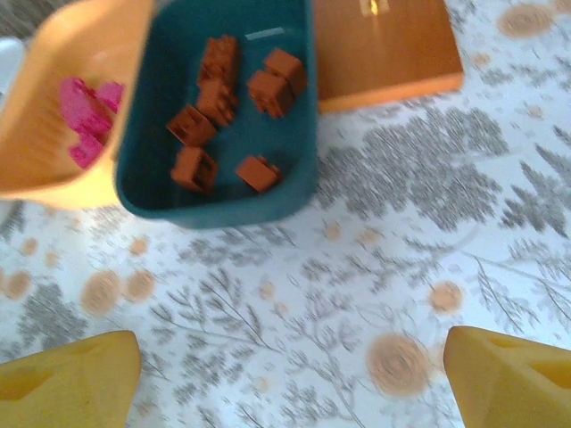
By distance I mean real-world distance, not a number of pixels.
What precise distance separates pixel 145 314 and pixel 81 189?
0.395ft

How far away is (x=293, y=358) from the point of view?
0.25 metres

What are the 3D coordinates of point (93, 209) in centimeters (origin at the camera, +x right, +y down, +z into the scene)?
(-20.1, -0.5, 35.7)

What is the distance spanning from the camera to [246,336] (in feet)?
0.87

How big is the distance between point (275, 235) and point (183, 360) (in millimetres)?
121

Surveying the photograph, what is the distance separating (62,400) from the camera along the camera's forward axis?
6.4 cm

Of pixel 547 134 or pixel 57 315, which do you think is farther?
pixel 57 315

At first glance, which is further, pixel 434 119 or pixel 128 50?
pixel 128 50

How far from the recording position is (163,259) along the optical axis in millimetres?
311

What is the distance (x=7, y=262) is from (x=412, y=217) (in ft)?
1.33

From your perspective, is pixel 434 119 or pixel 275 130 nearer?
pixel 434 119

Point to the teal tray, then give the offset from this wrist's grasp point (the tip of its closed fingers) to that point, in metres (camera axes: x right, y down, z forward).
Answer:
[170,72], offset (-0.121, -0.179, 0.259)

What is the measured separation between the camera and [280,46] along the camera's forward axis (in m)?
0.36

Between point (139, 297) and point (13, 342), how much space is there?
13.7 cm

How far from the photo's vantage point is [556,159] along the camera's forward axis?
0.25m

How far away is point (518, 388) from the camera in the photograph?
0.214ft

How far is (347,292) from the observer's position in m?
0.26

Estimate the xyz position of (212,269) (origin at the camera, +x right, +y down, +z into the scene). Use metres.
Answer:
(-0.063, 0.047, 0.293)
